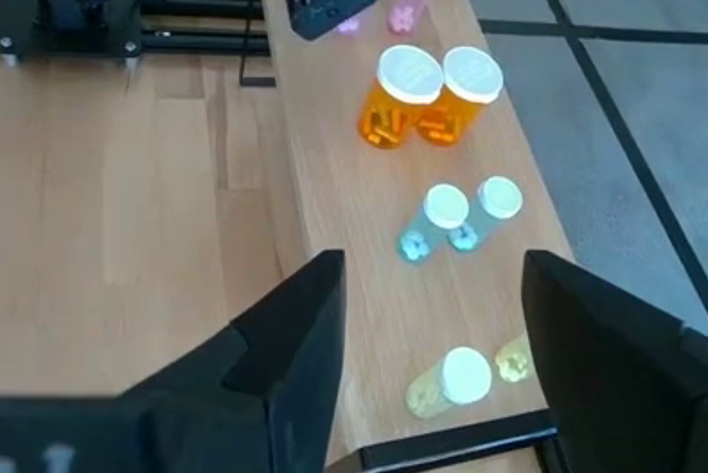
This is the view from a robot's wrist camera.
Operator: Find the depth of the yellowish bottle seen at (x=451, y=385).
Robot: Approximately 28.9 centimetres.
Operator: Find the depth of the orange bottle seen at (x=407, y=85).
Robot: Approximately 38.5 centimetres.
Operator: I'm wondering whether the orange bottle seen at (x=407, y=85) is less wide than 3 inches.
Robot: Yes.
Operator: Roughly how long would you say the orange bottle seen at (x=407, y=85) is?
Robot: Approximately 7.6 centimetres.
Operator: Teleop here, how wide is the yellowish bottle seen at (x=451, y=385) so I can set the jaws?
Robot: Approximately 2.2 centimetres.
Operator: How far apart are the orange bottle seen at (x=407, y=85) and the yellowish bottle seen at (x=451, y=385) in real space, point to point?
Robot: Approximately 19.2 centimetres.
